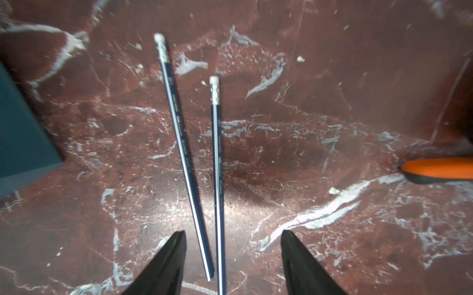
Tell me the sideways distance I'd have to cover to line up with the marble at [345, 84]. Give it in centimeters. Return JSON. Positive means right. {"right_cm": 8.4}
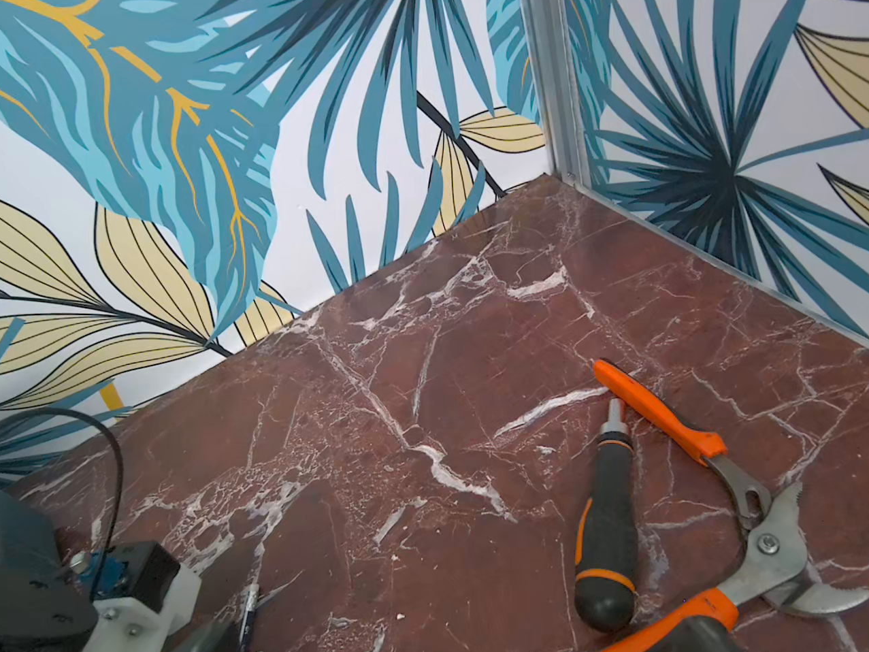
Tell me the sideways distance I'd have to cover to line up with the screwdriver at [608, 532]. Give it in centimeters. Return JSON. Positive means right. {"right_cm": 8.9}
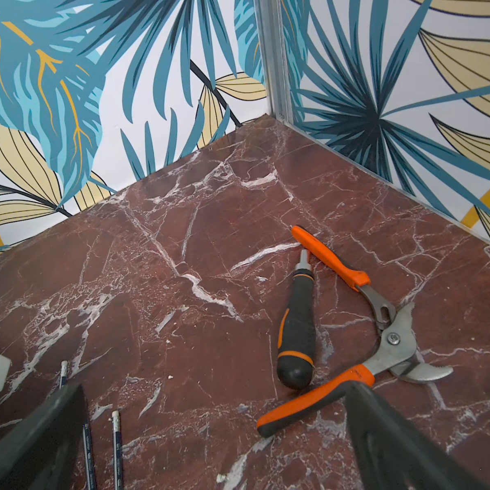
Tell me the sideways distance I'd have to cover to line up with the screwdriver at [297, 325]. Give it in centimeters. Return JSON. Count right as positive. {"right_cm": 8.1}
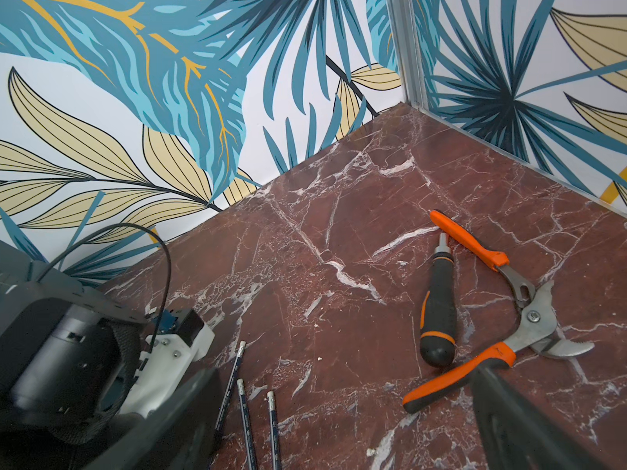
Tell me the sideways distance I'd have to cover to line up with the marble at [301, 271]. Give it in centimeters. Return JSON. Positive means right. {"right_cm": -6.8}
